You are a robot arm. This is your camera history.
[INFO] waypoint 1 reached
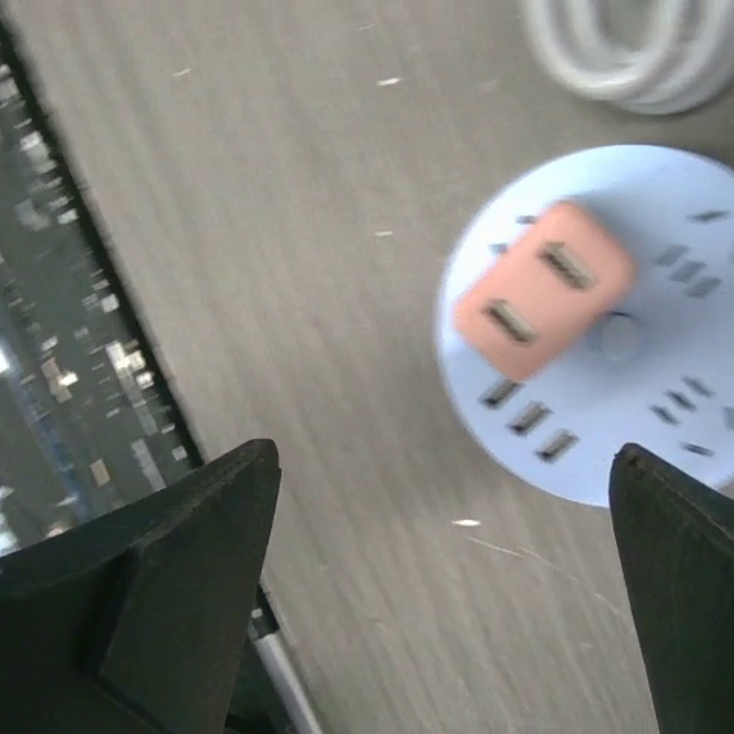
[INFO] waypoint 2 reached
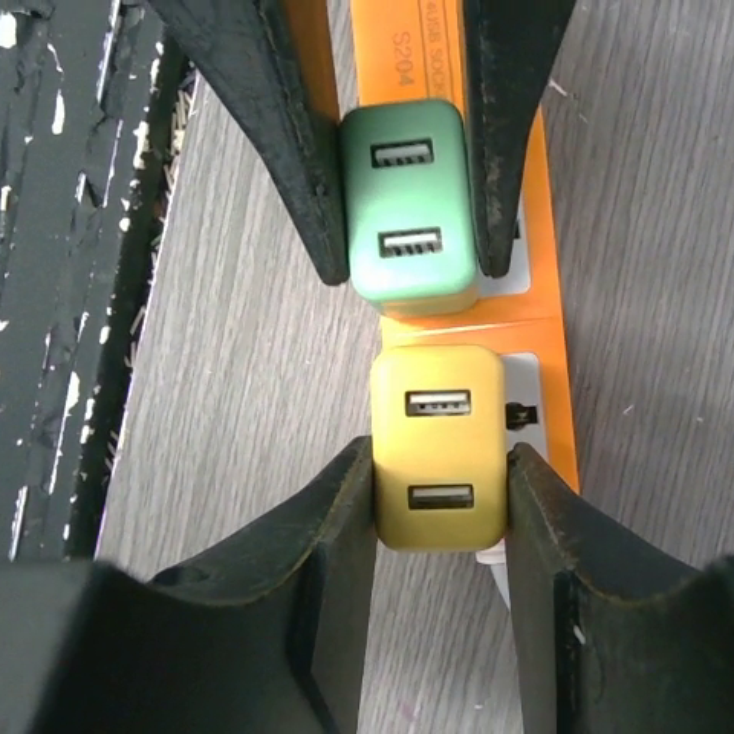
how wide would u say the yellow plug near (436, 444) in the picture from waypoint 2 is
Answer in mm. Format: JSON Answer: {"result_mm": 25}
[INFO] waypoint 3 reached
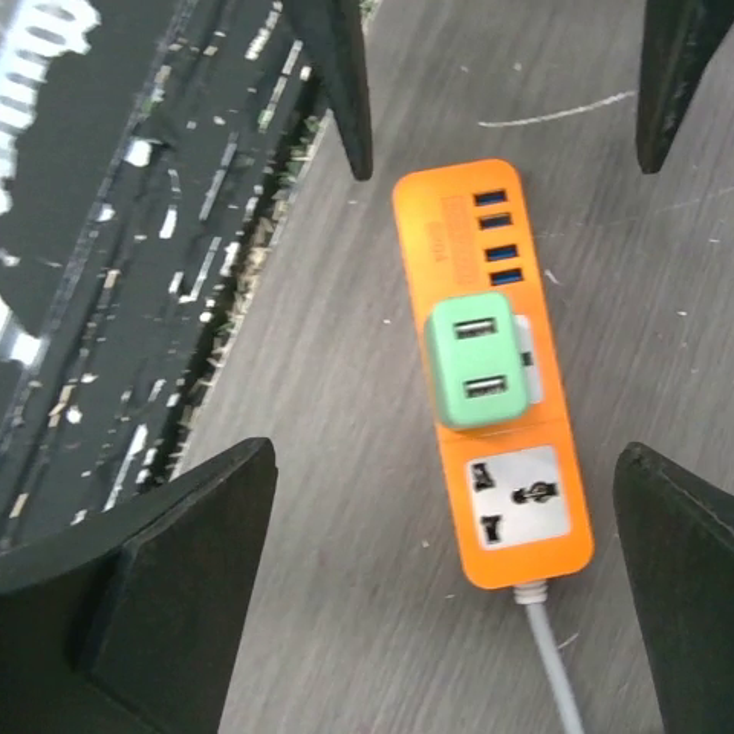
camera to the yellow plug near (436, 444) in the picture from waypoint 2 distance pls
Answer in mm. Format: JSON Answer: {"result_mm": 124}
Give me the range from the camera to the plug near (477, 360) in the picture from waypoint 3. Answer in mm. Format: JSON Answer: {"result_mm": 199}
